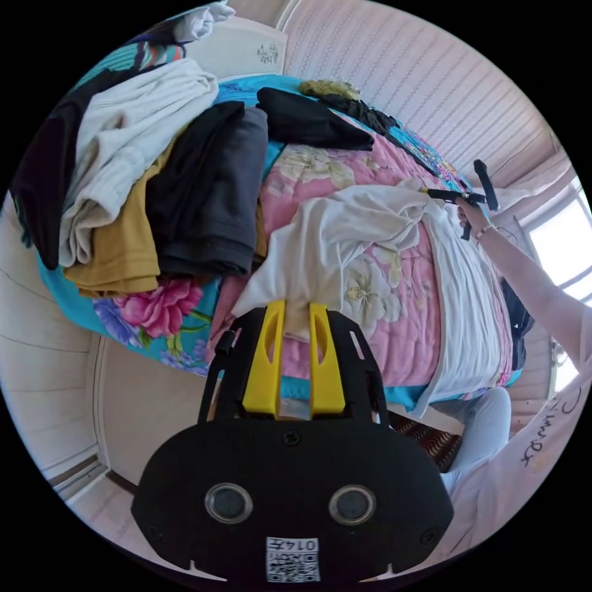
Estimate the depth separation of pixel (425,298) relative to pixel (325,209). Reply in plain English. Along the optical axis, pixel (425,298) is offset behind pixel (325,209) by 7.2 centimeters.
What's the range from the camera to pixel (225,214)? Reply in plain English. By my estimate, pixel (225,214) is 20.9 centimeters from the camera.
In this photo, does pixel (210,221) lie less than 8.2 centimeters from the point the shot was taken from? No.
